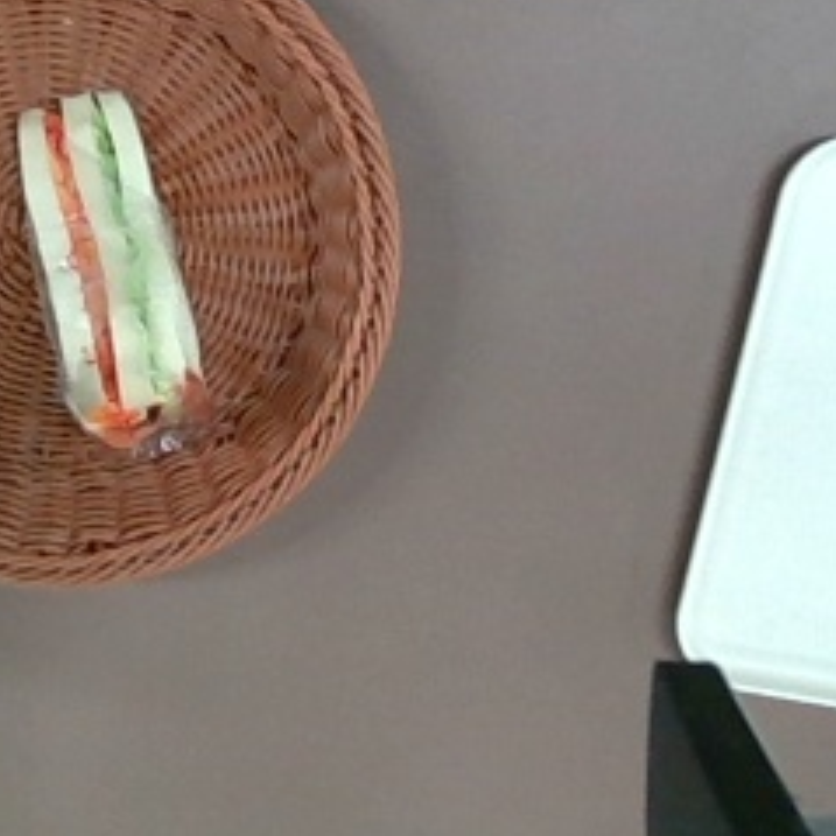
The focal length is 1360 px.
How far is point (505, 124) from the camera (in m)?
0.605
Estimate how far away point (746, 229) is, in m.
0.612
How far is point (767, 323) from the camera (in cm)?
61.5
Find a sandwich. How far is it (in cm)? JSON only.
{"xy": [117, 306], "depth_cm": 51.5}
